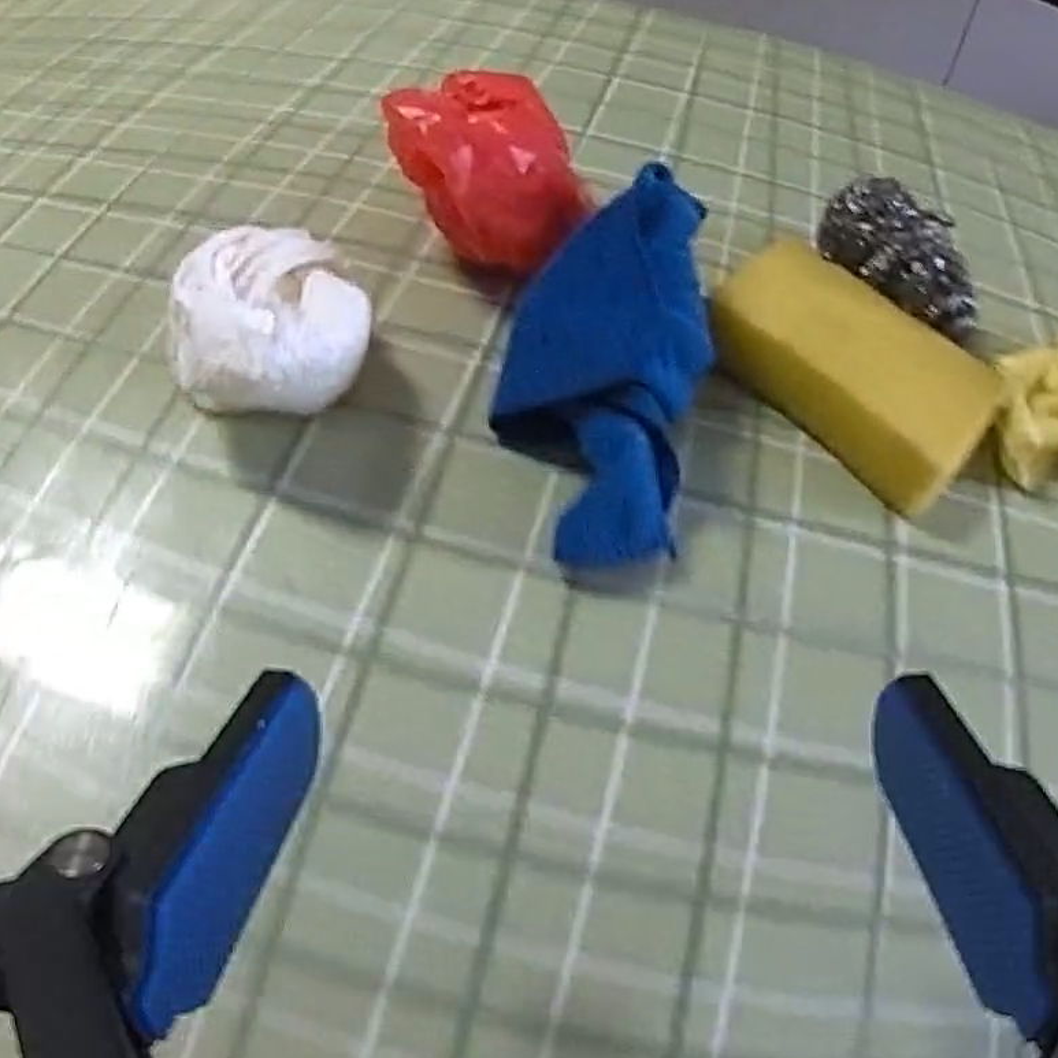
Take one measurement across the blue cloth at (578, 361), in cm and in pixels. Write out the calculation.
Actual size ≈ 5.8 cm
Opposite edges: (505, 346), (700, 386)
Size in pixels = √((700 - 505)² + (386 - 346)²) = 199 px
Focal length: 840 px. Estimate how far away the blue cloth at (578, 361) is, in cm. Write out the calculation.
Depth = focal length · actual size / size in pixels = 840 · 5.8 / 199 = 24.5 cm
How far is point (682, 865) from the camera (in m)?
0.176
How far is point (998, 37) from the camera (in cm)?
131.2
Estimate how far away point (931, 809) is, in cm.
9.0
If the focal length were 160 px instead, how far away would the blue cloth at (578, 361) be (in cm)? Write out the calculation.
Depth = focal length · actual size / size in pixels = 160 · 5.8 / 199 = 4.7 cm
